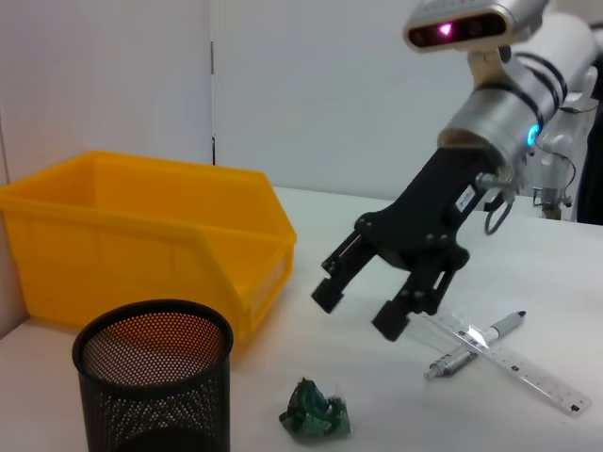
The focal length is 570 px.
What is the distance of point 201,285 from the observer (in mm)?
432

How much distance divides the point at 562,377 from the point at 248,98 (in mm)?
554

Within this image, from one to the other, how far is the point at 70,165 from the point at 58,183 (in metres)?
0.023

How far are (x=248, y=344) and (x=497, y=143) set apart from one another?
254 millimetres

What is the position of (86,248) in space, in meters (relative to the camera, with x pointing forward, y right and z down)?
(0.451, -0.163, 0.015)

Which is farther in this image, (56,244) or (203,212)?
(203,212)

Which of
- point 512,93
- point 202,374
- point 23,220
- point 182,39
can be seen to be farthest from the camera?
point 182,39

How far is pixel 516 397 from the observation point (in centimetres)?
43.5

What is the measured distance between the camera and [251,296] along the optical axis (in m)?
0.440

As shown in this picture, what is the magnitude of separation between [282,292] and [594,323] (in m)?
0.292

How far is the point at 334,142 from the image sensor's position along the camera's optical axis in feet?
2.706

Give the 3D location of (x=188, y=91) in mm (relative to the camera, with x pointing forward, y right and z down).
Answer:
(769, -141, -183)

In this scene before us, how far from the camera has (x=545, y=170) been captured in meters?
1.801

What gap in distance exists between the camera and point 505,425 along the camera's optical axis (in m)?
0.407

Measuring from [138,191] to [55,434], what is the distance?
25.2 centimetres

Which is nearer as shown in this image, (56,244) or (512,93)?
(512,93)

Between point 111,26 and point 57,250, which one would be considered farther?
point 111,26

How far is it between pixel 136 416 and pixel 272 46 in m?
0.616

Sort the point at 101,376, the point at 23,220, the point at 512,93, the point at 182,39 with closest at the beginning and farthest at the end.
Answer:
1. the point at 101,376
2. the point at 512,93
3. the point at 23,220
4. the point at 182,39

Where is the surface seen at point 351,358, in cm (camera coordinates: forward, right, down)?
(47.2, 4.7, 10.7)

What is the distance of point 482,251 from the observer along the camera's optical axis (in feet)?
2.198

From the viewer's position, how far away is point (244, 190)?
0.535 m

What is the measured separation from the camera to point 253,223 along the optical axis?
54.5 centimetres
